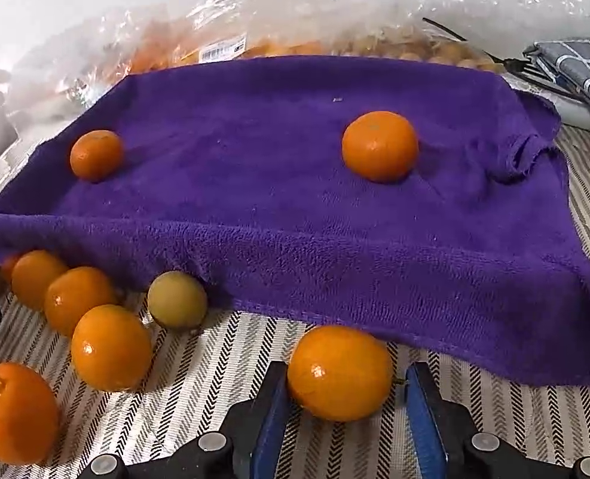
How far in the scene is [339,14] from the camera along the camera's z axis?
31.3 centimetres

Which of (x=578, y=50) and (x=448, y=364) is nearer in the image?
(x=448, y=364)

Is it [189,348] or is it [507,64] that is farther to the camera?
[507,64]

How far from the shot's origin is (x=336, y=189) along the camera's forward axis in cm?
19.1

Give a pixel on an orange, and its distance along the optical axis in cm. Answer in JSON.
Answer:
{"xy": [340, 372], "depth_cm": 9.9}

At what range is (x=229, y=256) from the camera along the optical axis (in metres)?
0.132

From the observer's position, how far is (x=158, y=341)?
0.145 metres

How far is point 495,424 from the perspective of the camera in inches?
3.94

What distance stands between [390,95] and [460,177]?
0.106 m

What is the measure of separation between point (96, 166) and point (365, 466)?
0.783 ft

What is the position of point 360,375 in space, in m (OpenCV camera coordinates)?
(0.018, 0.039, 0.098)

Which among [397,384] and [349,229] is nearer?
[397,384]

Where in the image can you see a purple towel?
[294,231]

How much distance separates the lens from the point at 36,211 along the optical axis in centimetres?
21.5

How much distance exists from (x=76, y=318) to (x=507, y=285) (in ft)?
0.542

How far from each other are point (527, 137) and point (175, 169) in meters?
0.208

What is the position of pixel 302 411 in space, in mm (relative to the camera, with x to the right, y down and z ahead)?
(1, 58, 116)

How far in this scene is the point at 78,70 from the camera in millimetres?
362

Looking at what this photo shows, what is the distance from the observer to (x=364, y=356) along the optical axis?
10.1 cm
